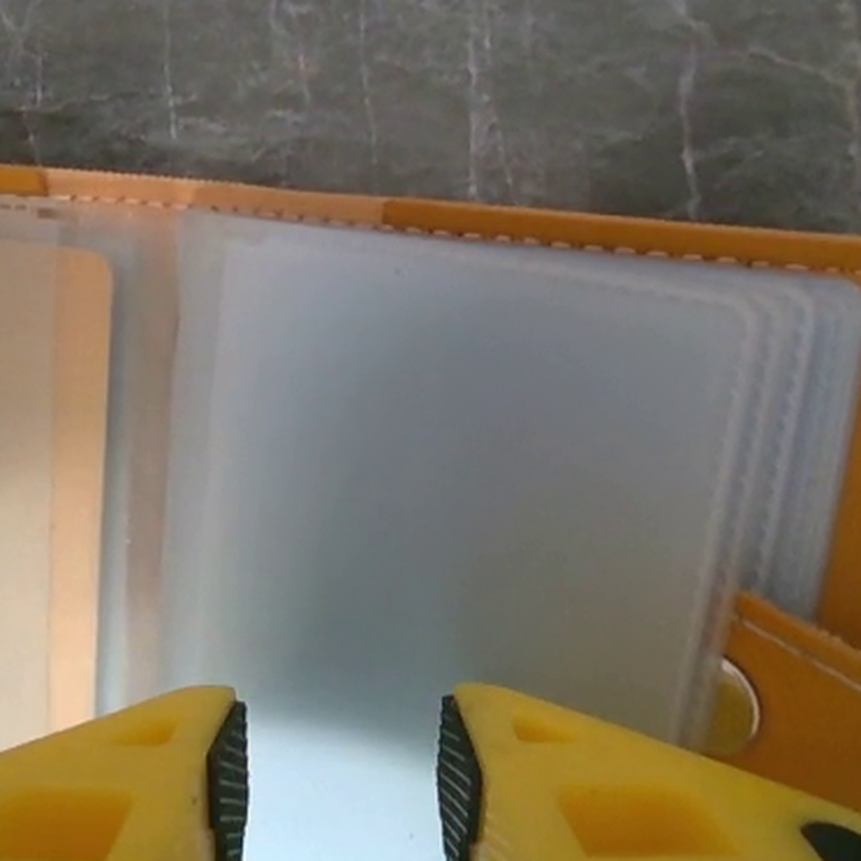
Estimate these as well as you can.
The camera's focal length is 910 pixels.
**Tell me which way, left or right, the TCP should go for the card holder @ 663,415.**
right

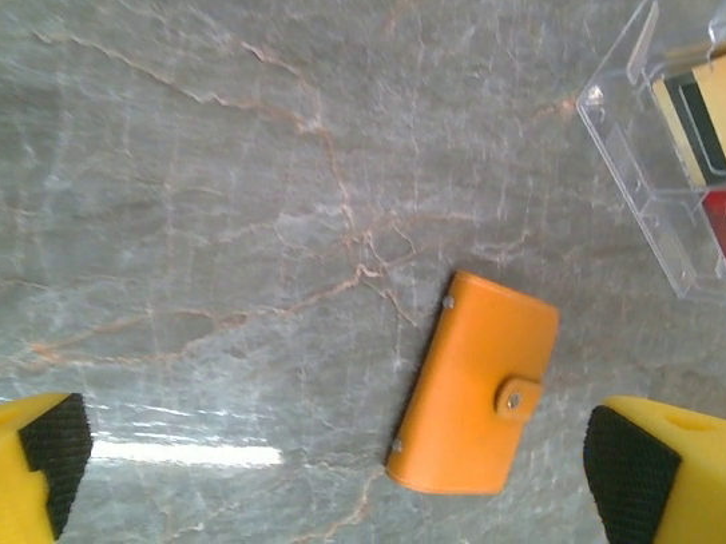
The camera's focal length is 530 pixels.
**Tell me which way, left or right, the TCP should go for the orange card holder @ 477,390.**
right

